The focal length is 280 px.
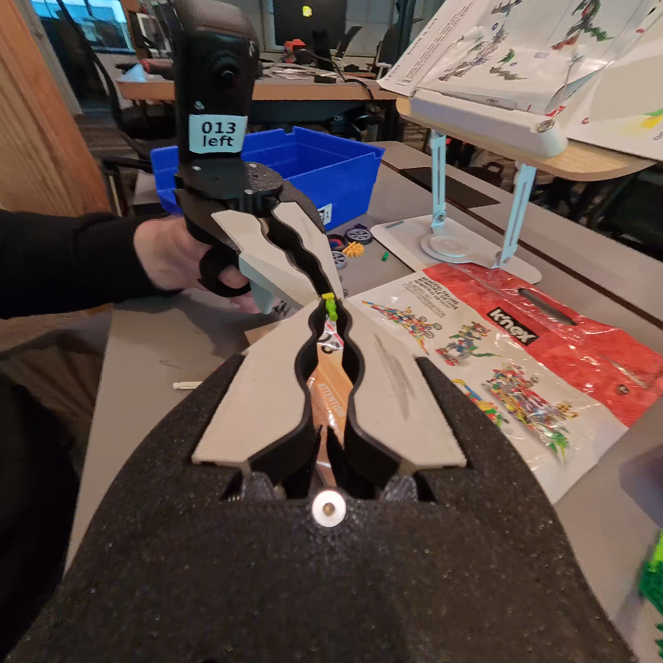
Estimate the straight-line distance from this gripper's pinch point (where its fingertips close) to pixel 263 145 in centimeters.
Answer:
49.7

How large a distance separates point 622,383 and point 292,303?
31.9 centimetres

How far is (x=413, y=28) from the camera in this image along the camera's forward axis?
3.955 m

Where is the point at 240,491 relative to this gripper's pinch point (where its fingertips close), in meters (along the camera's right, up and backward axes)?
(-0.020, -0.049, 0.093)

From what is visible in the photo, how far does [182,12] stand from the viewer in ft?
0.454

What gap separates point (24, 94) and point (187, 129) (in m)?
0.661

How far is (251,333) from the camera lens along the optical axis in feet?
0.920

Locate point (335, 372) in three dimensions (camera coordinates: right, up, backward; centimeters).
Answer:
(0.4, -3.7, -25.3)

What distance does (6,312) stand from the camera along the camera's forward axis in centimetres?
30.5

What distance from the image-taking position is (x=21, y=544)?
208 mm

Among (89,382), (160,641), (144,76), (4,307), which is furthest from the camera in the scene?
(144,76)

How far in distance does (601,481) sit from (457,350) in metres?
0.140

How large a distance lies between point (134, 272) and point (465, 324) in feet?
1.187

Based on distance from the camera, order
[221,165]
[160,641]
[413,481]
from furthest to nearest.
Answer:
1. [221,165]
2. [413,481]
3. [160,641]

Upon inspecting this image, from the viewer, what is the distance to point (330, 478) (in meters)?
0.190

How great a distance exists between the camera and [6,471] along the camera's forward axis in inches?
8.23

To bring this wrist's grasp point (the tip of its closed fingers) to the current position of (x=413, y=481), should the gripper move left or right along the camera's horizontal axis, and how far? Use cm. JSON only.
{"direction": "right", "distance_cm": 1.7}

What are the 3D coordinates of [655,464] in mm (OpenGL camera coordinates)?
(251, -103, -215)

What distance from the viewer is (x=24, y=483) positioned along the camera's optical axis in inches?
8.52

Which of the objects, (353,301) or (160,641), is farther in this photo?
(353,301)

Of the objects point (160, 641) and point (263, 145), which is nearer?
point (160, 641)

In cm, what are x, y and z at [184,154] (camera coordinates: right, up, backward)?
(-10.6, 12.8, -20.1)

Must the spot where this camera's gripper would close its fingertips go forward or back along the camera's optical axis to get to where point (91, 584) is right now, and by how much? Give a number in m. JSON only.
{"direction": "back", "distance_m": 0.107}

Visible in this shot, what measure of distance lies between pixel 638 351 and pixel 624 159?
19.3cm

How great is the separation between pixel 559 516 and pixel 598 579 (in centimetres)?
3.2

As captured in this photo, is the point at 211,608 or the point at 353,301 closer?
the point at 211,608

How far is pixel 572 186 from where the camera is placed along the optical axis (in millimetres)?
2062
